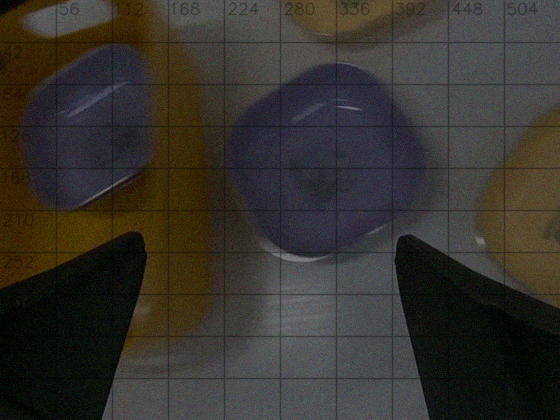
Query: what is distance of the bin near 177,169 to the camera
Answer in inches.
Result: approx. 12.5 inches
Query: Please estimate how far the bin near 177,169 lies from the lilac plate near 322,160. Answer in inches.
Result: approx. 4.8 inches
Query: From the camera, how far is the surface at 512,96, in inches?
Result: approx. 13.5 inches
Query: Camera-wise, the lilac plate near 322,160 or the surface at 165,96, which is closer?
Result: the surface at 165,96
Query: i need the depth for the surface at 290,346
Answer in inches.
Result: approx. 13.6 inches
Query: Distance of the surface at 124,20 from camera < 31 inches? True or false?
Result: true
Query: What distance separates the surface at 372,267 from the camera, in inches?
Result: approx. 13.5 inches
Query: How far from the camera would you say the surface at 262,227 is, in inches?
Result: approx. 13.7 inches
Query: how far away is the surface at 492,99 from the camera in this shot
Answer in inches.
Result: approx. 13.6 inches
